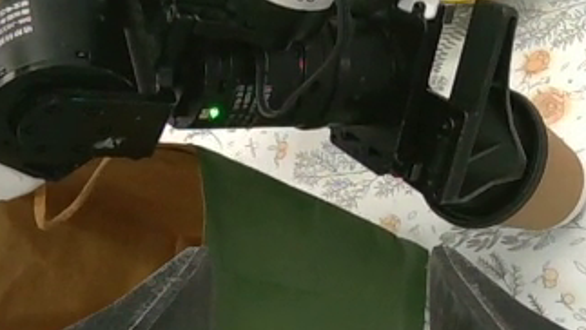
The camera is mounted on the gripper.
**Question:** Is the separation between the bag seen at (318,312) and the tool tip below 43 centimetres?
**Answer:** Yes

